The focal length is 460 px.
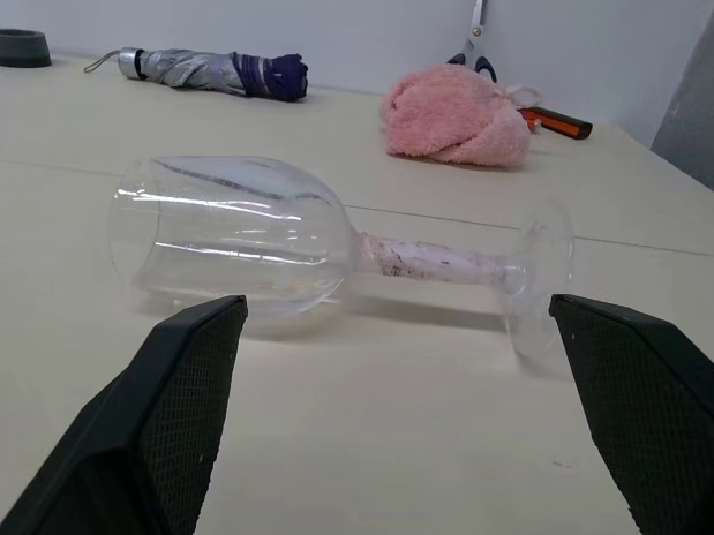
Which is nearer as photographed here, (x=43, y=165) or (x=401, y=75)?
(x=43, y=165)

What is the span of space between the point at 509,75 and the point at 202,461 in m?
0.693

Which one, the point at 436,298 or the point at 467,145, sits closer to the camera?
the point at 436,298

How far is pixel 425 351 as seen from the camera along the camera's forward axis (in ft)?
0.672

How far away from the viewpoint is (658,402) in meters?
0.069

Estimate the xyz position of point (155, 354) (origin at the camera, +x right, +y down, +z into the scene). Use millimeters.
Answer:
(-31, 13, 69)

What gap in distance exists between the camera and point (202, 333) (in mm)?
77

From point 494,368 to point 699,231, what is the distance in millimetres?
297

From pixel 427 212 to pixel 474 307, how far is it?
121 millimetres

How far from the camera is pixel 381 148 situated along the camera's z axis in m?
0.460

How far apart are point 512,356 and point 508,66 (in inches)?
22.03

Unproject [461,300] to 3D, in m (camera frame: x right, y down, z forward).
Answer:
(0.055, 0.017, 0.240)

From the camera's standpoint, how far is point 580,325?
3.64 inches

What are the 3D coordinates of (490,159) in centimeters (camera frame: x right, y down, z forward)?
(12.6, -10.2, 42.9)

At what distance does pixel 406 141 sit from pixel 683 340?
1.258 feet

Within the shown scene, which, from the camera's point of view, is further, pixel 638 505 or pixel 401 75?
pixel 401 75

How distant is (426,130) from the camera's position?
1.414 feet

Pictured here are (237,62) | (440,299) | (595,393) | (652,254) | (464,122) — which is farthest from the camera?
(237,62)

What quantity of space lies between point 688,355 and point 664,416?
10 mm

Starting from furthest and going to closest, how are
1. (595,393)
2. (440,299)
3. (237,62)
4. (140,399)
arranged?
(237,62), (440,299), (595,393), (140,399)

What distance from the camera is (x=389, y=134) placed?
0.448m

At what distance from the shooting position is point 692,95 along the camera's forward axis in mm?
607

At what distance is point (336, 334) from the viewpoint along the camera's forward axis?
206 millimetres
